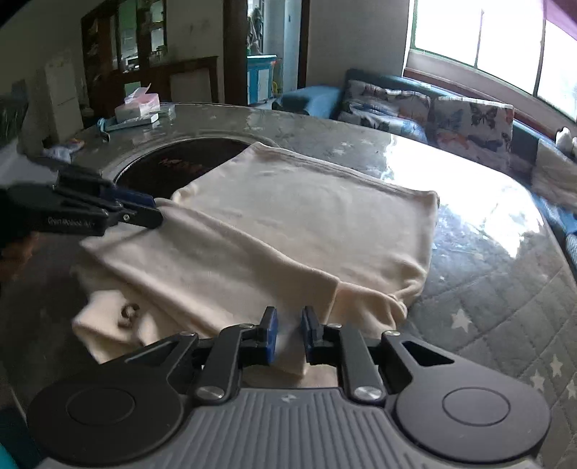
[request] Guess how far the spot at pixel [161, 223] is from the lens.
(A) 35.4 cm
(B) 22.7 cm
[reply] B
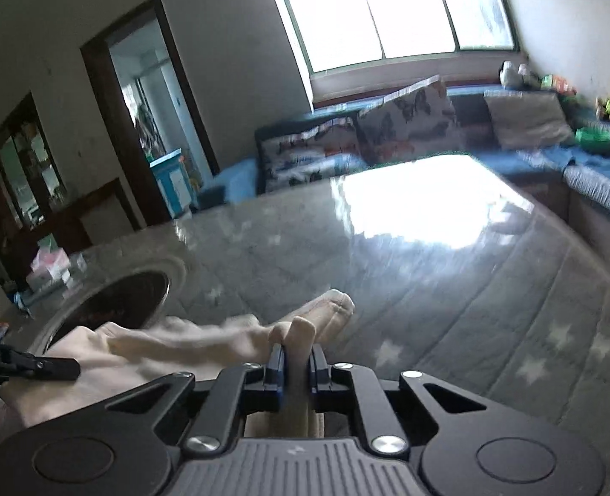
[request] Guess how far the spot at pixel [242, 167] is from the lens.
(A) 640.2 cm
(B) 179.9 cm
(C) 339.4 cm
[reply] B
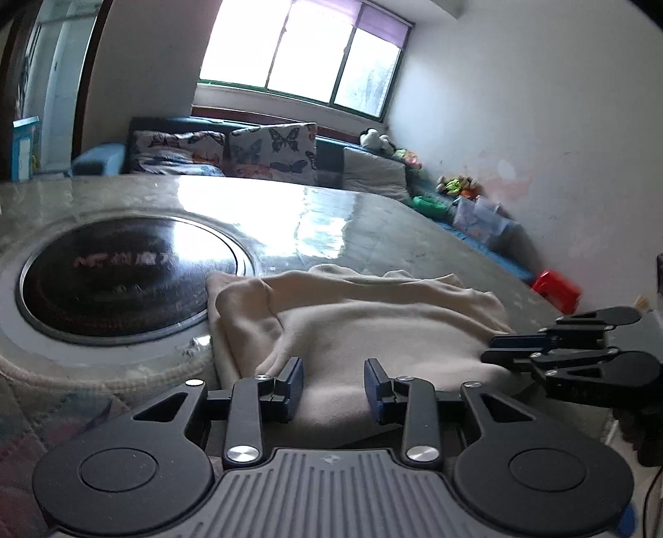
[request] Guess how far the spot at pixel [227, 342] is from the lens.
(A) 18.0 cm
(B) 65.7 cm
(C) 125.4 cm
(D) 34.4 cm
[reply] A
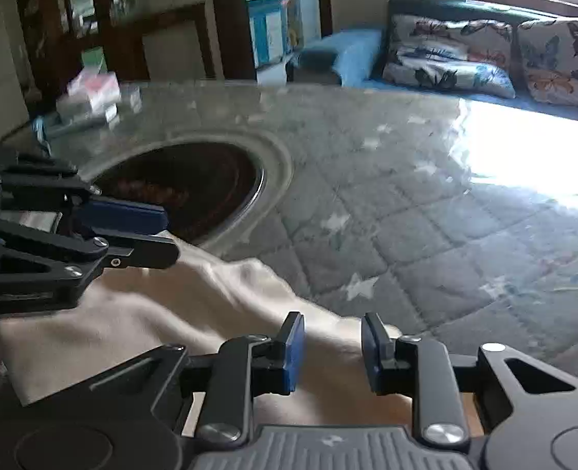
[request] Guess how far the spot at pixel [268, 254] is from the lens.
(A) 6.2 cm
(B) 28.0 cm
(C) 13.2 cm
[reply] B
